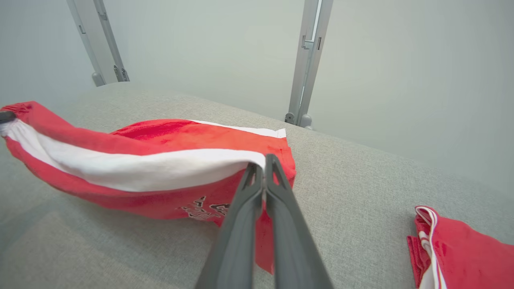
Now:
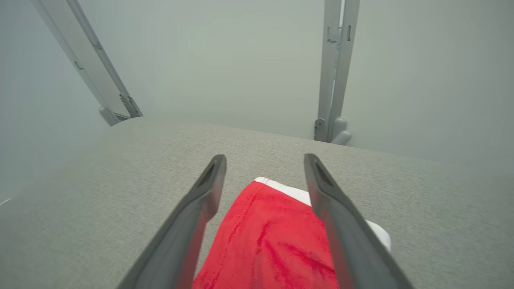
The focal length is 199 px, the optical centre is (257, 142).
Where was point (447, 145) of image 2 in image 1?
[386, 149]
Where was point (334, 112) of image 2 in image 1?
[302, 111]
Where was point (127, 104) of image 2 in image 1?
[119, 76]
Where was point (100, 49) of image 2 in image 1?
[106, 19]
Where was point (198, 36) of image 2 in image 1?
[198, 24]
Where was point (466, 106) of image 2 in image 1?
[401, 117]
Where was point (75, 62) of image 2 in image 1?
[79, 26]
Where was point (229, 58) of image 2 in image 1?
[222, 48]
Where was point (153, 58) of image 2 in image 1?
[154, 36]
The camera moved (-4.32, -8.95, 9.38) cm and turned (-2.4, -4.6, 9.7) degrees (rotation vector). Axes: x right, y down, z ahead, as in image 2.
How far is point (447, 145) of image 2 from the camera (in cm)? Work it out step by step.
Same point in image 1: (386, 149)
Lens distortion: too large to triangulate
Depth by eye ≈ 52.4 cm
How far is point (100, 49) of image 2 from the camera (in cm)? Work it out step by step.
Same point in image 1: (106, 19)
Lens distortion: too large to triangulate
Depth by eye ≈ 86.3 cm
